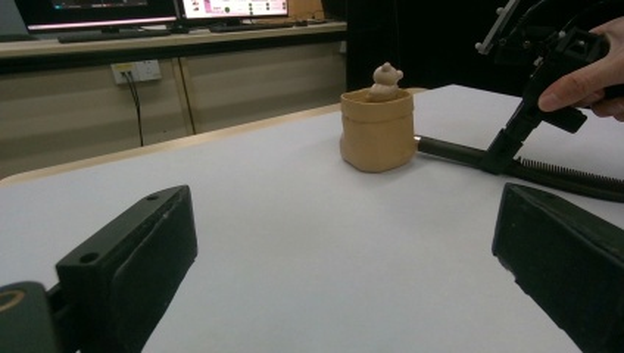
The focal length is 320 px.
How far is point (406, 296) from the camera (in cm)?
19.7
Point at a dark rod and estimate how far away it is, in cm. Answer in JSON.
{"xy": [451, 152], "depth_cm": 35.1}
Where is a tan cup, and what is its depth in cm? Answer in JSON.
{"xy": [378, 133], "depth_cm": 32.0}
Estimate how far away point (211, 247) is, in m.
0.246
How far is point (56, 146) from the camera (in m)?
1.234
